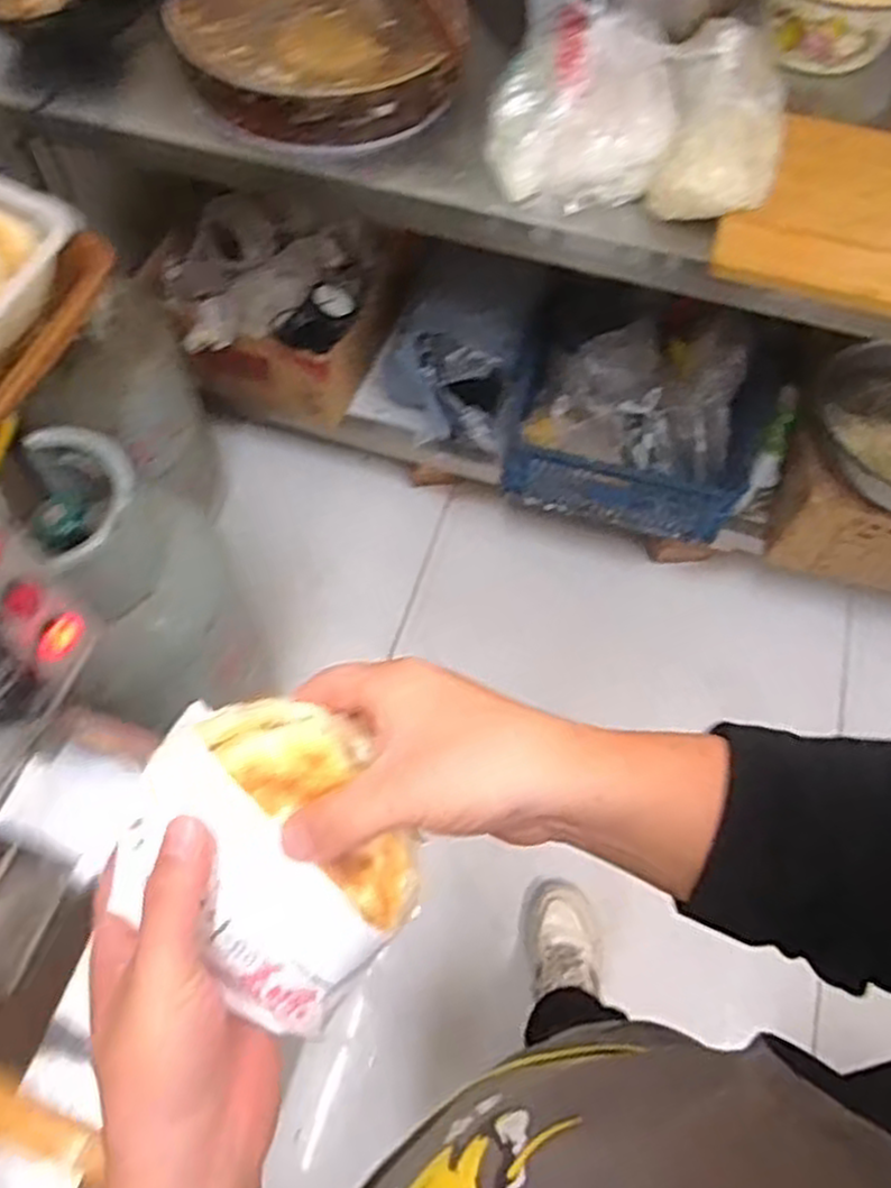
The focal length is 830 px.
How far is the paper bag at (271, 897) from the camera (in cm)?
35.1
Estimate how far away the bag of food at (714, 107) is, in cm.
98.9
